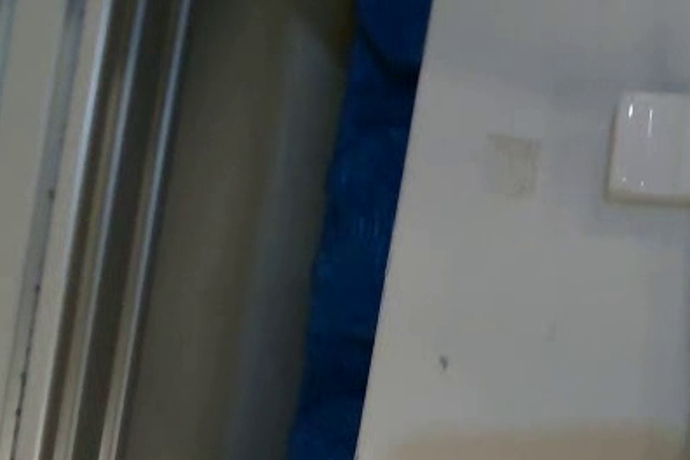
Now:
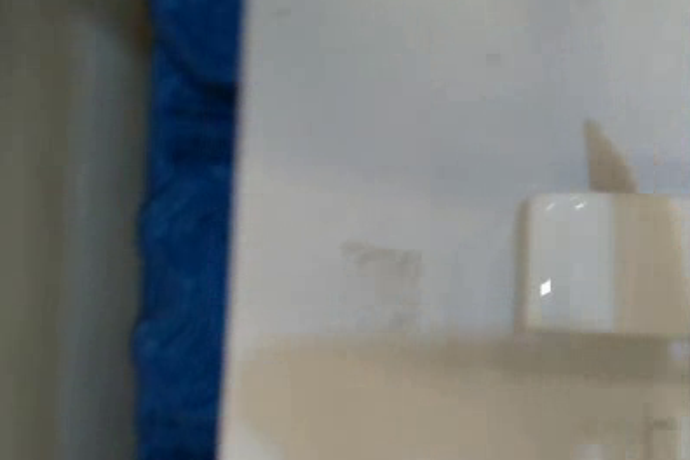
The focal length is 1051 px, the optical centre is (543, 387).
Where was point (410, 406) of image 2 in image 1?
[523, 253]
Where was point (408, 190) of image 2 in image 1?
[535, 95]
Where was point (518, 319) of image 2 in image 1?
[605, 189]
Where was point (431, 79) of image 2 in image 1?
[558, 16]
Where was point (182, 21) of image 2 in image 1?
[376, 14]
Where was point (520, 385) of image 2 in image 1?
[604, 241]
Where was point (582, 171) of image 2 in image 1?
[661, 85]
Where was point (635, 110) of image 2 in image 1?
out of view
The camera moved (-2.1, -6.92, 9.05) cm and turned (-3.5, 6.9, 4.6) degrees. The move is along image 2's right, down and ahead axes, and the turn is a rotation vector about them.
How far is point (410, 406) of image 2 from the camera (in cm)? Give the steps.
Match in image 1: (523, 253)
Lens distortion: small
Corrected for the turn = (523, 253) rotated by (3.5, -6.9, -4.6) degrees = (381, 193)
Disparity in y = 193 - 406 = -213 px
Pixels from centre = 193 - 387 = -194 px
Depth = (focal length · move down - pixels from centre · move ahead) / disparity = (1051 · (-6.92) - (-194) · 9.05) / (-213) = (-7272.92 - (-1755.7)) / (-213) = -5517.22 / (-213) = 25.9 cm
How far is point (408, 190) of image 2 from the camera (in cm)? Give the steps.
Match in image 1: (535, 95)
Lens distortion: small
Corrected for the turn = (535, 95) rotated by (3.5, -6.9, -4.6) degrees = (380, 28)
Disparity in y = 28 - 190 = -162 px
Pixels from centre = 28 - 387 = -359 px
Depth = (focal length · move down - pixels from centre · move ahead) / disparity = (1051 · (-6.92) - (-359) · 9.05) / (-162) = (-7272.92 - (-3248.95)) / (-162) = -4023.97 / (-162) = 24.8 cm
